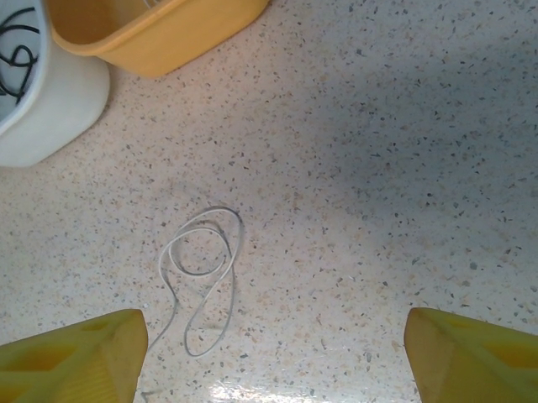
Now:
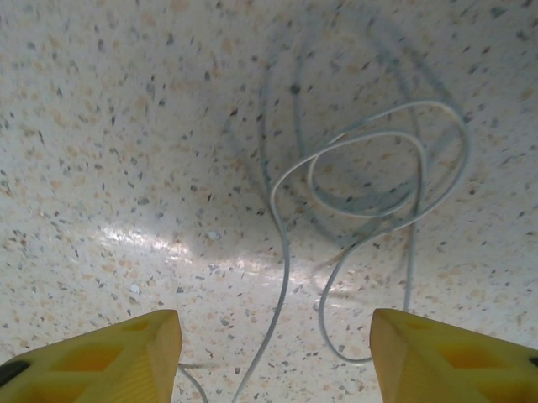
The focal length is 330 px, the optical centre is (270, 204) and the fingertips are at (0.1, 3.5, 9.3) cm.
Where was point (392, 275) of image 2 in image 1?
[233, 307]
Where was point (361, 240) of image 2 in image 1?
[209, 289]
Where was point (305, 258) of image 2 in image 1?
[187, 307]
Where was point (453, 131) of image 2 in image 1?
[233, 219]
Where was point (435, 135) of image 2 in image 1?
[226, 224]
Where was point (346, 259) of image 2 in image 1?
[206, 302]
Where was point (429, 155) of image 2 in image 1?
[227, 234]
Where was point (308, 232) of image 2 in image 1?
[185, 292]
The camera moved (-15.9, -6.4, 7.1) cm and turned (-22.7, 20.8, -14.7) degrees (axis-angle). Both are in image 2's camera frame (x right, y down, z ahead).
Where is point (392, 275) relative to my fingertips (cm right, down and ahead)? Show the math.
In image 1: (233, 307)
Lens distortion: small
Without the rotation = (233, 307) rotated by (22.7, -20.8, 14.7) degrees = (93, 147)
Disparity in x = 93 - 392 = -299 px
Pixels from centre = 93 - 270 = -177 px
Depth = (focal length × move right - pixels from centre × move ahead) / disparity = (330 × (-15.9) - (-177) × 7.1) / (-299) = (-5247 - (-1256.7)) / (-299) = -3990.3 / (-299) = 13.3 cm
Right of the camera = (x - centre x) × depth / focal length = (392 - 270) × 13.3 / 330 = 4.9 cm
Down from the camera = (y - centre y) × depth / focal length = (275 - 204) × 13.3 / 330 = 2.9 cm
Offset = (right, down, depth) - fingertips = (4.9, 2.9, 13.3) - (0.1, 3.5, 9.3) = (4.8, -0.6, 4.0) cm
Between the fingers? no
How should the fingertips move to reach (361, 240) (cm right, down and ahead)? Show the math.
In image 1: (209, 289)
Lens distortion: small
Without the rotation = (209, 289) rotated by (22.7, -20.8, 14.7) degrees = (66, 121)
Disparity in x = 66 - 361 = -295 px
Pixels from centre = 66 - 270 = -204 px
Depth = (focal length × move right - pixels from centre × move ahead) / disparity = (330 × (-15.9) - (-204) × 7.1) / (-295) = (-5247 - (-1448.4)) / (-295) = -3798.6 / (-295) = 12.9 cm
Right of the camera = (x - centre x) × depth / focal length = (361 - 270) × 12.9 / 330 = 3.6 cm
Down from the camera = (y - centre y) × depth / focal length = (240 - 204) × 12.9 / 330 = 1.4 cm
Offset = (right, down, depth) - fingertips = (3.6, 1.4, 12.9) - (0.1, 3.5, 9.3) = (3.5, -2.1, 3.6) cm
Between the fingers? no
